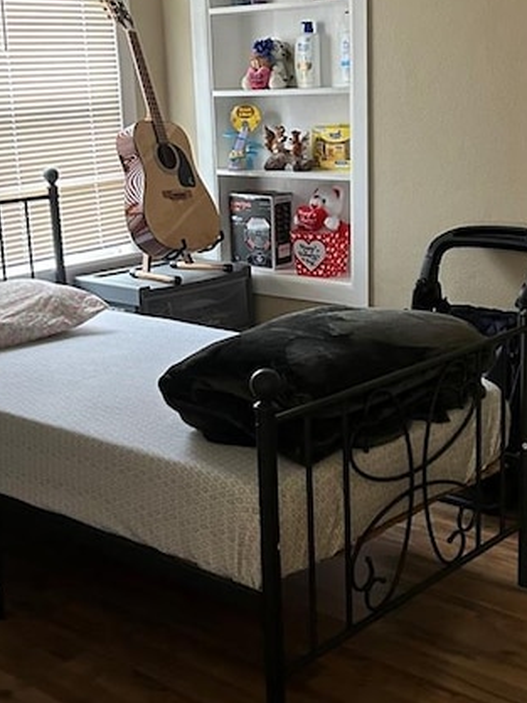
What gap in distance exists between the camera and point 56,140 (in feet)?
14.1

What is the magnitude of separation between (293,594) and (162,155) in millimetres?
1863

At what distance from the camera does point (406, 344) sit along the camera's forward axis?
2.55 metres

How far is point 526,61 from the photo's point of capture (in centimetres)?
350

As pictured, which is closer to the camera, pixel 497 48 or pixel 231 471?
pixel 231 471

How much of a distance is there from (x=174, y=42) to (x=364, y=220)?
1.28 metres

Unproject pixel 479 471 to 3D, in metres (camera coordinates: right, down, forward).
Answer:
(0.59, 0.33, 2.88)

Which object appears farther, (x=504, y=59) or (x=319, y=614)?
(x=504, y=59)

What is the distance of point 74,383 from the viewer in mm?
3020

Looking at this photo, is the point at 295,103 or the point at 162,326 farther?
the point at 295,103

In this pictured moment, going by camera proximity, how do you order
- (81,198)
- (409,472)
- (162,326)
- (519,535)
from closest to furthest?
(409,472)
(519,535)
(162,326)
(81,198)

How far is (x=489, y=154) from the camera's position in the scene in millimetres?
3671

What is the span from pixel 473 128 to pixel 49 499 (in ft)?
6.53

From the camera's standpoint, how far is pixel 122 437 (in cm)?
257

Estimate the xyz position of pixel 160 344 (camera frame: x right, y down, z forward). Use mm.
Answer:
(-334, -22, 3411)

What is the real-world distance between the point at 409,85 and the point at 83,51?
54.9 inches

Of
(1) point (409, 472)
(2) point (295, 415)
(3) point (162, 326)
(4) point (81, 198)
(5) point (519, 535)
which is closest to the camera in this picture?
(2) point (295, 415)

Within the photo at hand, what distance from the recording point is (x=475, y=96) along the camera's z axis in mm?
3653

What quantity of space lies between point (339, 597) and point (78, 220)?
2.15m

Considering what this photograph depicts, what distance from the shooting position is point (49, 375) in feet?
10.2

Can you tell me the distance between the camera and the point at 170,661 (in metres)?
2.78

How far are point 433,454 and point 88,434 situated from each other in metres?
0.88

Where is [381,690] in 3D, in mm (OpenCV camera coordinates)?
(293, 841, 2607)
